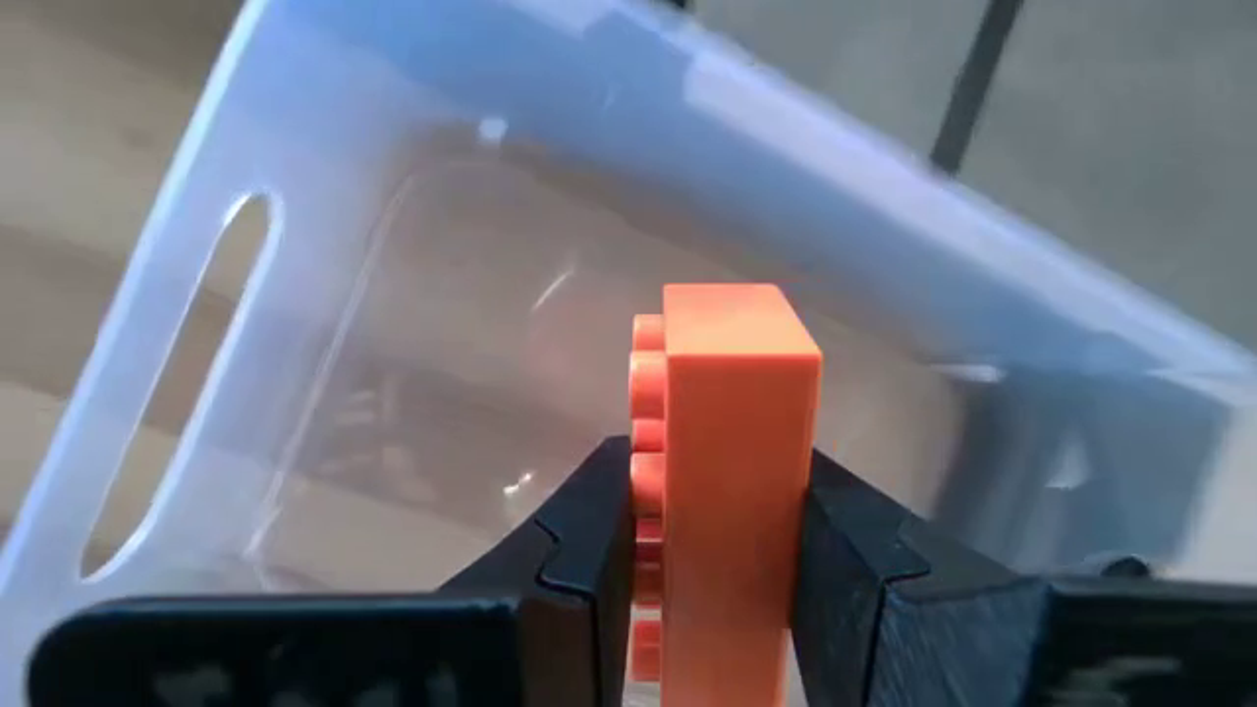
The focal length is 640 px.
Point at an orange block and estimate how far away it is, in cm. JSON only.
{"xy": [731, 383], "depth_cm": 7.8}
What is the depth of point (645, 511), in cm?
8.6
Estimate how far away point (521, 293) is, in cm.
15.9
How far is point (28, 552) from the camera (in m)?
0.134
